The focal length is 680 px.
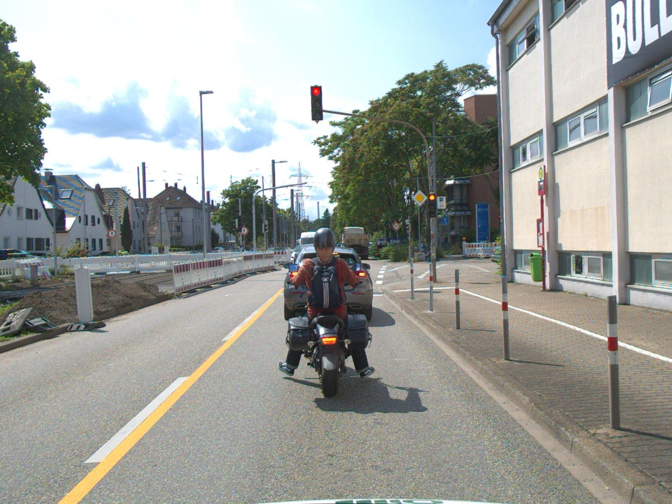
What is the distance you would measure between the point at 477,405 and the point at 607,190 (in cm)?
970

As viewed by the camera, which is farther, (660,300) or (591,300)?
(591,300)

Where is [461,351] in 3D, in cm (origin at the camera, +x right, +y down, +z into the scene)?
(174, 131, 936)

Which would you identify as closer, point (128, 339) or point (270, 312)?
point (128, 339)

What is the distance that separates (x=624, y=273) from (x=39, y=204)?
66.2 meters

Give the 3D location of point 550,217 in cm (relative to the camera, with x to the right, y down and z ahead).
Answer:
(576, -89, 1803)

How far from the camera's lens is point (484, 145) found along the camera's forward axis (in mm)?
52431

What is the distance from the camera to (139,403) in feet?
21.7

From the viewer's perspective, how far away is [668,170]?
12.0 m

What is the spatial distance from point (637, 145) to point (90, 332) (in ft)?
36.7

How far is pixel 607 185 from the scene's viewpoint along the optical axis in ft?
47.9

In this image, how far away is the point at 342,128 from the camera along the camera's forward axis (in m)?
78.4

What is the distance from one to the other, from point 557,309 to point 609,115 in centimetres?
404

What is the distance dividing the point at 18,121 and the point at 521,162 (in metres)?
20.4

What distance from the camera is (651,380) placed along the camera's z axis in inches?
261

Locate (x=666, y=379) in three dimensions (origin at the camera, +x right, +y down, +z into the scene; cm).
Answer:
(327, 119, 662)

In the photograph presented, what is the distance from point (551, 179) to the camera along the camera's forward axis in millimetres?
17958

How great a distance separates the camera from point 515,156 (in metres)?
22.1

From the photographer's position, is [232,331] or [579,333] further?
[232,331]

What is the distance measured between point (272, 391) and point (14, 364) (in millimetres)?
4639

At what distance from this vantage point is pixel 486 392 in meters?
7.03

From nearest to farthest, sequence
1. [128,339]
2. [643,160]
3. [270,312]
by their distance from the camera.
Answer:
[128,339] < [643,160] < [270,312]

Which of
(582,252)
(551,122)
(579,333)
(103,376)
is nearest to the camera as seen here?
(103,376)
